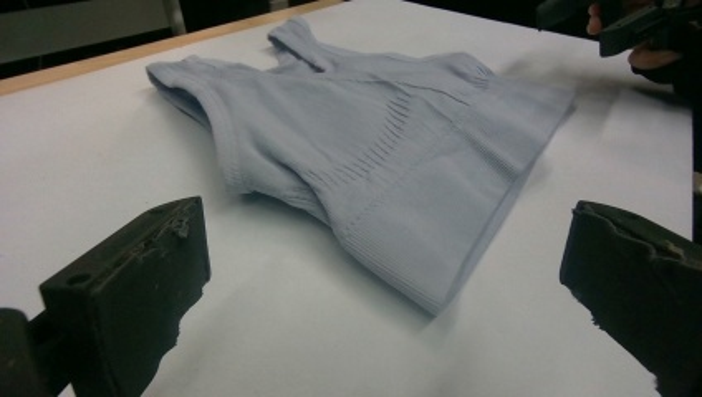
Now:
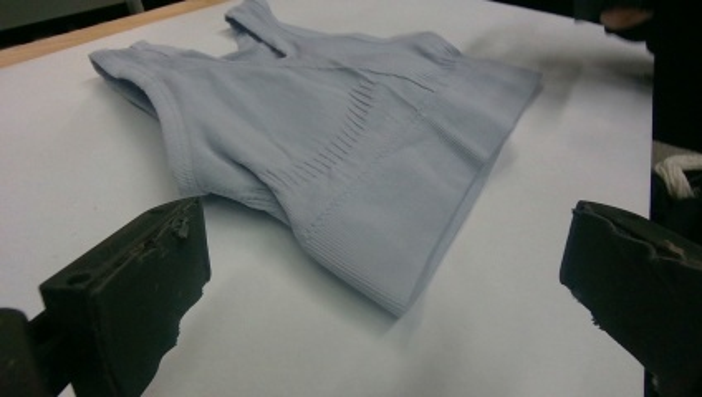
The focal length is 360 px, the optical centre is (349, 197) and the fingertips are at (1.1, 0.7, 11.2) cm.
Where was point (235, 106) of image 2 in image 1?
[280, 113]
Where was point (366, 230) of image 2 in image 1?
[403, 231]
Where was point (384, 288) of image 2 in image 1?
[421, 287]
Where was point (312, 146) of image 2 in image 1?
[351, 151]
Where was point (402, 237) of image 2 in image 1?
[438, 240]
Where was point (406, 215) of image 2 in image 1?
[441, 220]
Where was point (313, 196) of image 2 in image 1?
[353, 196]
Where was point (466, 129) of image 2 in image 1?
[500, 142]
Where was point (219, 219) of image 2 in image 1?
[260, 216]
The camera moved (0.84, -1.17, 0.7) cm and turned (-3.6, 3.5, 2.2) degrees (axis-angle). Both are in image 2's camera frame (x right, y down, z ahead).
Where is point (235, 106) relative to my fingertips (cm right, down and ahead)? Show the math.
Same point in image 1: (280, 113)
Lens distortion: small
Without the rotation = (280, 113) rotated by (3.6, -3.5, -2.2) degrees = (252, 91)
Shift in x = 252 - 235 = 17 px
Pixels from centre = 252 - 349 = -97 px
Depth = (focal length * move right - pixels from centre * move ahead) / shift = (360 * 0.84 - (-97) * 0.7) / 17 = (302.4 - (-67.9)) / 17 = 370.3 / 17 = 21.8 cm
Right of the camera = (x - centre x) * depth / focal length = (235 - 349) * 21.8 / 360 = -6.9 cm
Down from the camera = (y - centre y) * depth / focal length = (106 - 197) * 21.8 / 360 = -5.5 cm
From the fingertips = (right, down, depth) - fingertips = (-6.9, -5.5, 21.8) - (1.1, 0.7, 11.2) = (-8.0, -6.2, 10.6) cm
If I closed now, would that point be between the fingertips? no
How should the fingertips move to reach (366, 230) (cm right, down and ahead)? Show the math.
Same point in image 1: (403, 231)
Lens distortion: small
Without the rotation = (403, 231) rotated by (3.6, -3.5, -2.2) degrees = (381, 206)
Shift in y = 206 - 230 = -24 px
Pixels from centre = 206 - 197 = 9 px
Depth = (focal length * move down - pixels from centre * move ahead) / shift = (360 * (-1.17) - 9 * 0.7) / (-24) = (-421.2 - 6.3) / (-24) = -427.5 / (-24) = 17.8 cm
Right of the camera = (x - centre x) * depth / focal length = (366 - 349) * 17.8 / 360 = 0.8 cm
Down from the camera = (y - centre y) * depth / focal length = (230 - 197) * 17.8 / 360 = 1.6 cm
From the fingertips = (right, down, depth) - fingertips = (0.8, 1.6, 17.8) - (1.1, 0.7, 11.2) = (-0.3, 0.9, 6.6) cm
If I closed now, would that point be between the fingertips? no
